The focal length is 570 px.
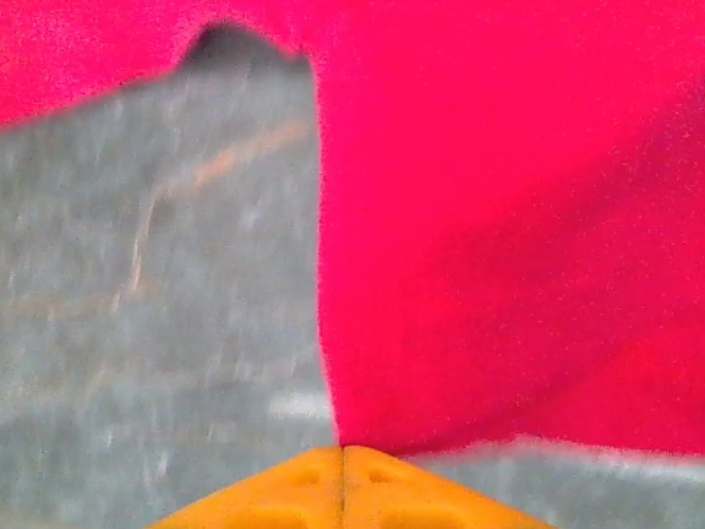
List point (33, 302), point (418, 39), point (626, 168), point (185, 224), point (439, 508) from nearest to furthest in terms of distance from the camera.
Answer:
point (439, 508) < point (626, 168) < point (418, 39) < point (185, 224) < point (33, 302)

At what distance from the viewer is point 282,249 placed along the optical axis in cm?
21.7

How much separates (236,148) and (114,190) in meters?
0.065

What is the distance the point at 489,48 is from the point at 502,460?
0.136 metres

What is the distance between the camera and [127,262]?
24.7 centimetres

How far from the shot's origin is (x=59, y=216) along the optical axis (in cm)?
25.9

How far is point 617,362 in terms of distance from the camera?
0.564ft

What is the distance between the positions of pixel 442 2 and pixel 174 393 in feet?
0.617

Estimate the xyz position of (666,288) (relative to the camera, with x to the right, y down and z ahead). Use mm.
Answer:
(91, 7, 165)

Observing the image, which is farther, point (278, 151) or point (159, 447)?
point (159, 447)

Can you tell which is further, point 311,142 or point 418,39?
point 311,142

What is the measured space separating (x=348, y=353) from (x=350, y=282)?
0.025 meters

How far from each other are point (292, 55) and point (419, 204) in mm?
75

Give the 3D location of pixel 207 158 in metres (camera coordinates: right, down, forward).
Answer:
(-0.058, -0.042, 0.225)

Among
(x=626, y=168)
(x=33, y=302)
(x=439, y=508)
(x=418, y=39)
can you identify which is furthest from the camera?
(x=33, y=302)

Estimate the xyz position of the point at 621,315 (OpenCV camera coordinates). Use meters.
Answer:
(0.081, 0.015, 0.169)

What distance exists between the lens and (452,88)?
0.181 metres

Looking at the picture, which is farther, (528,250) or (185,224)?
(185,224)

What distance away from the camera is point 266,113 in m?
0.213

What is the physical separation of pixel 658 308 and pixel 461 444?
0.075 m

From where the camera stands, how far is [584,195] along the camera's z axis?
16.7cm

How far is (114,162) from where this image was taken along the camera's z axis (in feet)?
0.798

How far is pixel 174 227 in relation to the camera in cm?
23.5
